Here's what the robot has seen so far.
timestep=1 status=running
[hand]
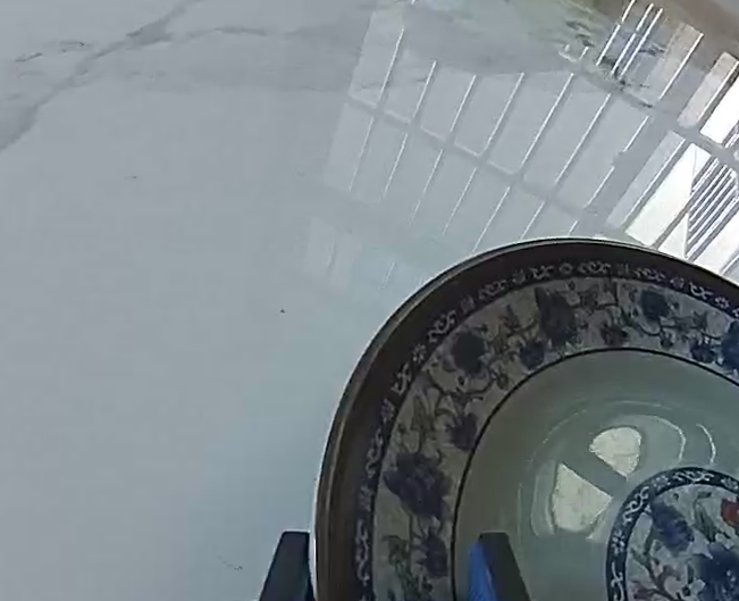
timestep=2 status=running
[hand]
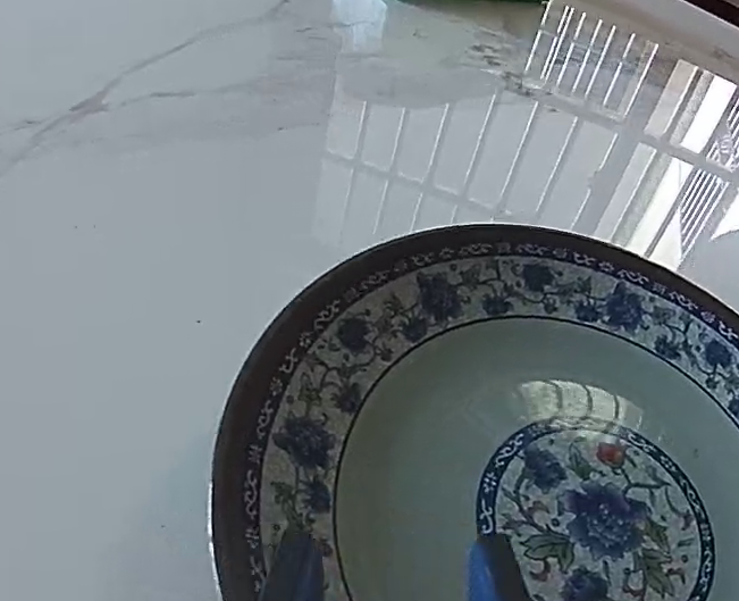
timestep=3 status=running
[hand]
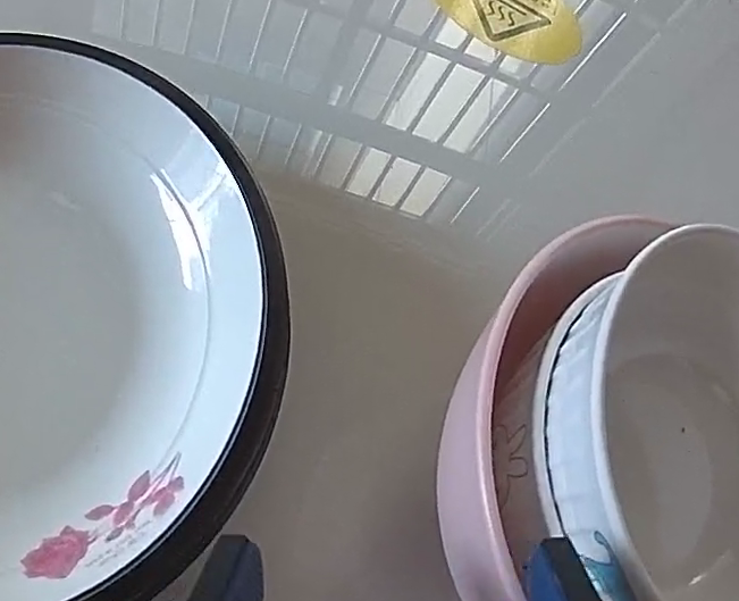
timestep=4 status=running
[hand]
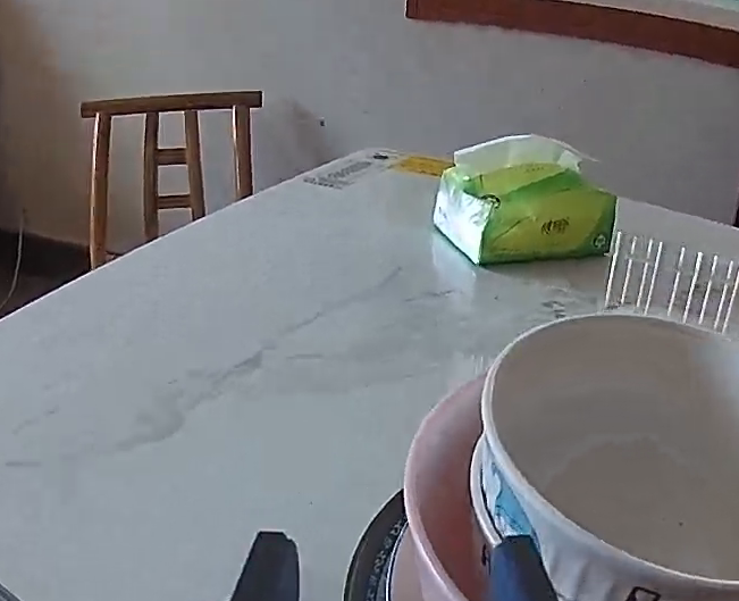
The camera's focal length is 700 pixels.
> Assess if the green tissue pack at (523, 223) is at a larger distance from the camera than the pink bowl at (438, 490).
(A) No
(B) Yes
(B)
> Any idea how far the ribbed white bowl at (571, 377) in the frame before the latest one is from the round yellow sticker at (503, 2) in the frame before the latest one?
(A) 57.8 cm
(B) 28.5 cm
(B)
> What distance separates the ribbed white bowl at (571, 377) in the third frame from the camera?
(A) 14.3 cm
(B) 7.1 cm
(A)
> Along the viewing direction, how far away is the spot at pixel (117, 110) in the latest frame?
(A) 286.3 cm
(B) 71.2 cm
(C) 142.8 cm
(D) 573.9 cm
(C)
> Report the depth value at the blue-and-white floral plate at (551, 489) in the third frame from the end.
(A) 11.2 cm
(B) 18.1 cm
(B)
